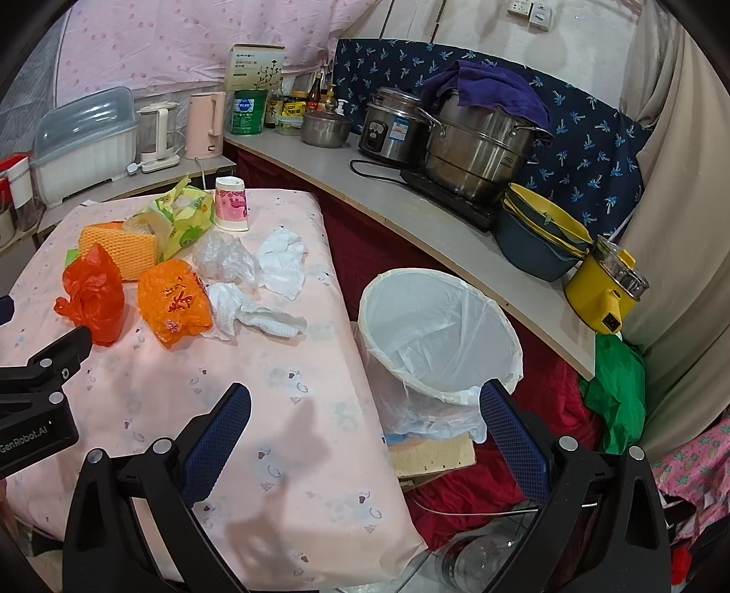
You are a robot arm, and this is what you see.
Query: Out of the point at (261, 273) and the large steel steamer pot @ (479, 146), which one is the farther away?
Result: the large steel steamer pot @ (479, 146)
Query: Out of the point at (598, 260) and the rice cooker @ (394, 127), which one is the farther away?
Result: the rice cooker @ (394, 127)
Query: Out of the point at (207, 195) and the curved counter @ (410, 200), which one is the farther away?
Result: the curved counter @ (410, 200)
